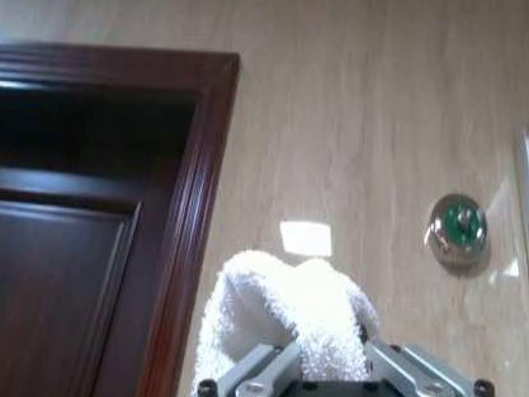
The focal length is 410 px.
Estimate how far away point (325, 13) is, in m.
0.88
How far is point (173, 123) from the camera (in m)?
0.82
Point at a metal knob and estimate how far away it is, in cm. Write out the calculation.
Position in the image: (456, 236)
Opposite edges: (426, 232), (486, 232)
Size in pixels = 486 - 426 = 60 px
True size ≈ 9.0 cm
Depth = focal length × true size / size in pixels = 410 × 9.0 / 60 = 61.5 cm
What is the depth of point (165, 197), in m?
0.83
